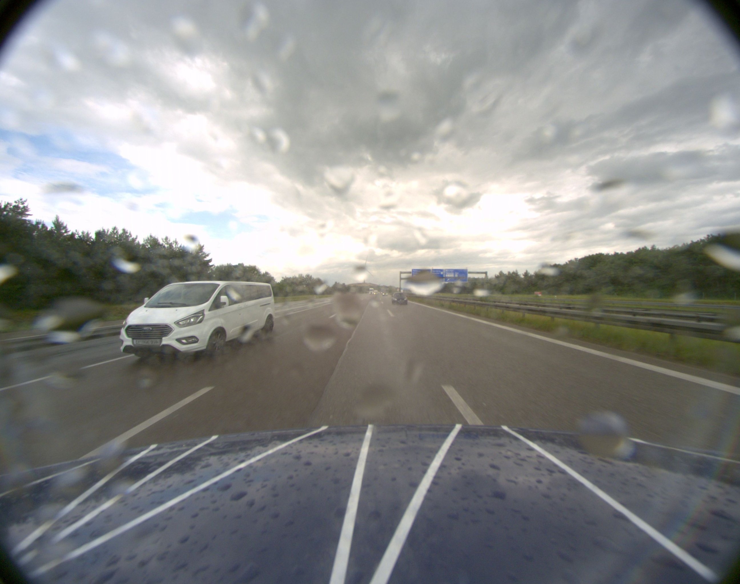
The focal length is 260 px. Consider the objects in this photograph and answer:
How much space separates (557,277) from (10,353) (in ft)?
324

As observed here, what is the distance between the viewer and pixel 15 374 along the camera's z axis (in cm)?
590

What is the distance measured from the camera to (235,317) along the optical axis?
7.54m

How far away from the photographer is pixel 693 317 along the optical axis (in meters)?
8.42

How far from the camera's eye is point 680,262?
45272mm

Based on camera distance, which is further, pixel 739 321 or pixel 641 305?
pixel 641 305

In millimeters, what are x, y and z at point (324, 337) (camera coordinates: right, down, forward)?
(-1734, 1575, 9623)

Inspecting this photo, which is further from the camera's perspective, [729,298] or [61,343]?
[729,298]

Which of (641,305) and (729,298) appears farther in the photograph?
(729,298)

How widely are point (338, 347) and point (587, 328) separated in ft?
27.5

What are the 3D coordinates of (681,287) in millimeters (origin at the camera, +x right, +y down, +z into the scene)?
(54475, -1288, 45693)

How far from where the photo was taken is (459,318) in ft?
47.4

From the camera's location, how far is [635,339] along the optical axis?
280 inches

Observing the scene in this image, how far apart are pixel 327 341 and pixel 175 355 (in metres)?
4.20

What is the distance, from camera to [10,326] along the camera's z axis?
1556 cm

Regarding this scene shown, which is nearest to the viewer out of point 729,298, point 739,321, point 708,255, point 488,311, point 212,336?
point 212,336

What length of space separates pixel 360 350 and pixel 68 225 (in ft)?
109

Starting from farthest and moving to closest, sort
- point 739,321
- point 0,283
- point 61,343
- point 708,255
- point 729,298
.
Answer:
1. point 708,255
2. point 729,298
3. point 0,283
4. point 61,343
5. point 739,321

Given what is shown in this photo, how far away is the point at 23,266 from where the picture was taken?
18957 mm

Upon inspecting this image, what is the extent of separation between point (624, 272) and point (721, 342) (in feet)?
239

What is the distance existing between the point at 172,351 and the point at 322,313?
14.6 meters

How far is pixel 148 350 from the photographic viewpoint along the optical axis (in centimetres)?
589

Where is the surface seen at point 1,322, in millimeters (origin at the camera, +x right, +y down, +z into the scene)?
(-22348, 1651, 15686)
